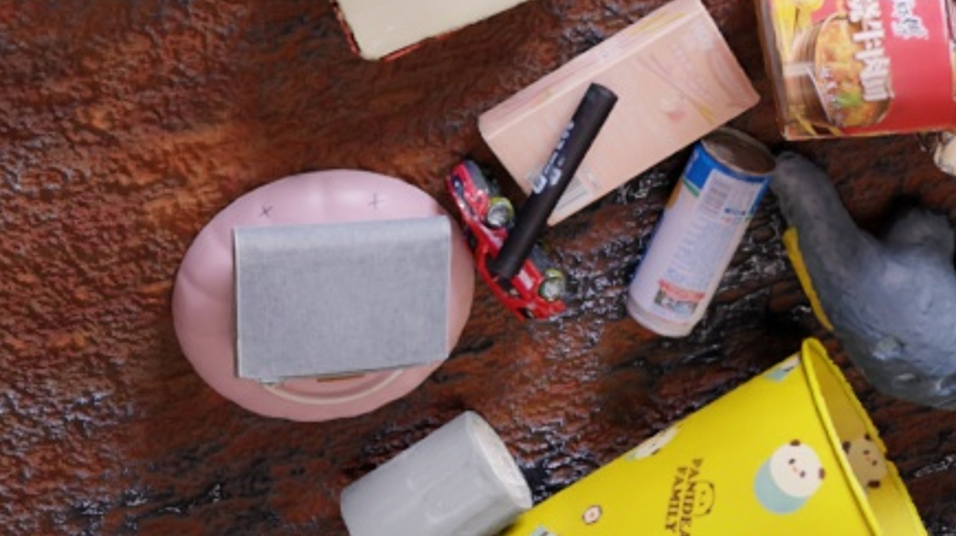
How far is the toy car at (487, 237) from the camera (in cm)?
126.8
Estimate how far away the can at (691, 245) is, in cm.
130.2
